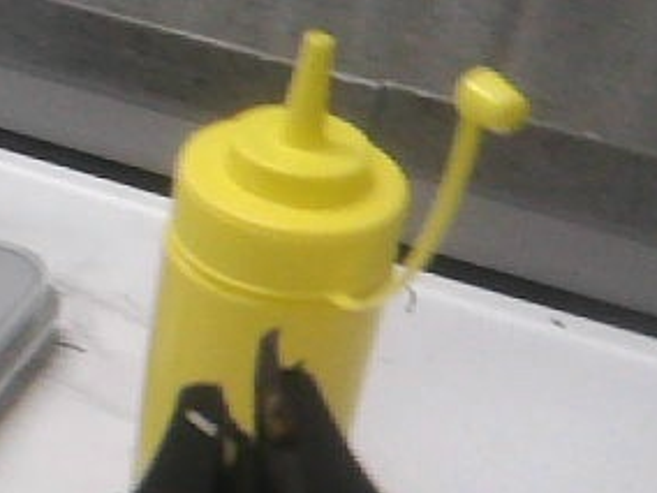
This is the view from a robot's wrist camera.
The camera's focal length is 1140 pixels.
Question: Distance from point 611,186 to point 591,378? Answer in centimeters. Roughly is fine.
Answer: roughly 9 cm

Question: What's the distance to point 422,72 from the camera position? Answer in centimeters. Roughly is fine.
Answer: roughly 55 cm

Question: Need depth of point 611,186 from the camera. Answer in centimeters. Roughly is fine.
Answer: roughly 52 cm

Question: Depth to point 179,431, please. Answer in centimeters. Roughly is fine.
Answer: roughly 10 cm

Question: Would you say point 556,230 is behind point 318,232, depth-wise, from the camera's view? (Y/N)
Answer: Y

